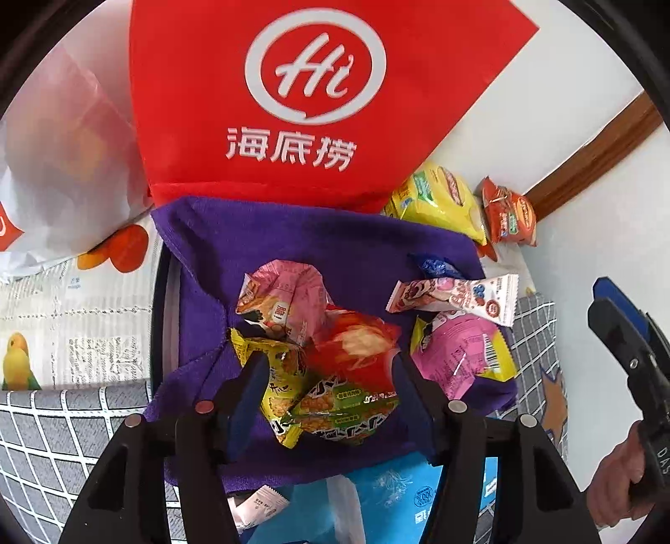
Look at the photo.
The purple-lined basket near [293, 234] sits 226 mm from the camera.
From the viewpoint of this photo, the red snack packet near [356, 347] is 131 mm away.
By my estimate, the yellow snack packet near [277, 377] is 137 mm from the camera.
Looking through the camera, the blue tissue pack near [398, 502] is about 120 mm away.
The estimated depth of the small white packet near [260, 506] from the camera is 114 mm.
In camera coordinates, the pink-and-orange packet near [285, 301] has a depth of 157 mm.
Checking the green snack packet near [348, 410] against the spot at [209, 232], the one with less depth is the green snack packet near [348, 410].
